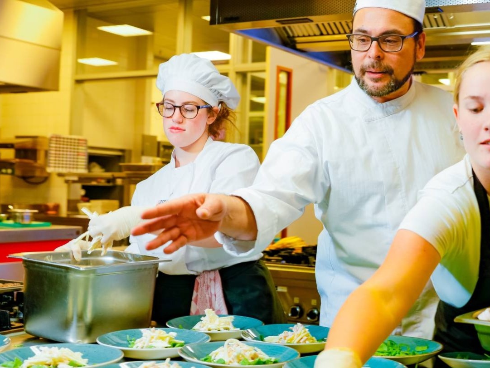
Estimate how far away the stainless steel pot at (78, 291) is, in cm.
159.7
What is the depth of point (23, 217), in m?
4.738
